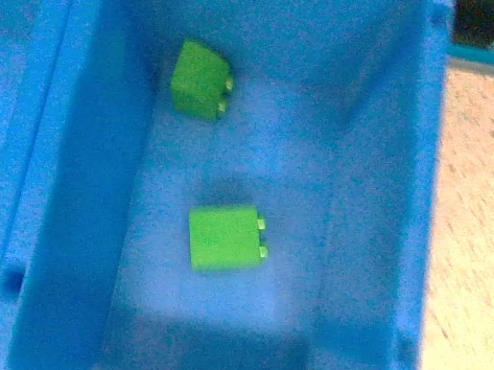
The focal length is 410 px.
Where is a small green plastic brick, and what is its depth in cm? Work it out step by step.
Location: (225, 233)
Endpoints: (191, 239), (260, 236)
Span in the image = √((260 - 191)² + (239 - 236)²) = 69 px
True span ≈ 3.8 cm
Depth = focal length · true span / span in the image = 410 · 3.8 / 69 = 22.6 cm
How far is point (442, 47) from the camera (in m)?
0.163
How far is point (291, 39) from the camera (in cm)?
22.9
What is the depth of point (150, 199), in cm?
25.9
